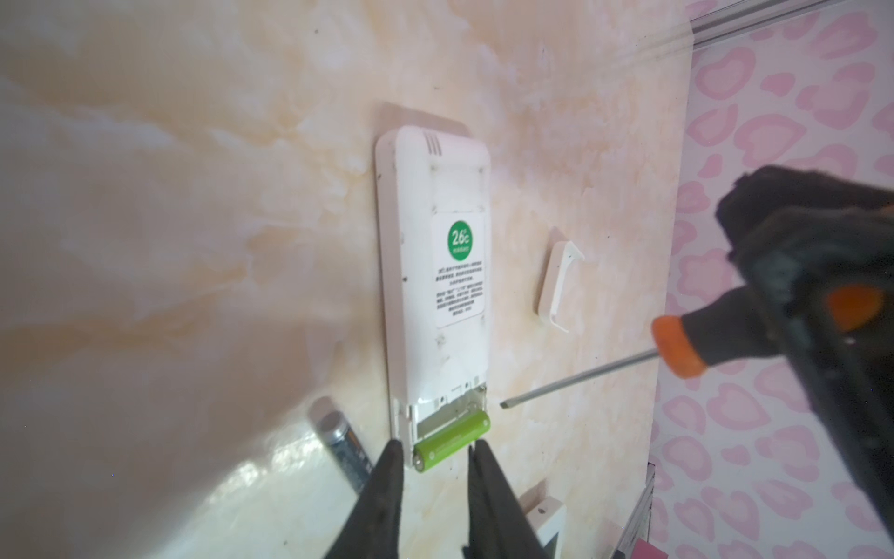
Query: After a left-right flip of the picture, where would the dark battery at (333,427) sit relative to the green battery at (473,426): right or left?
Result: right
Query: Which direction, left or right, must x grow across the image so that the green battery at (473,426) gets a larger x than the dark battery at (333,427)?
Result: right
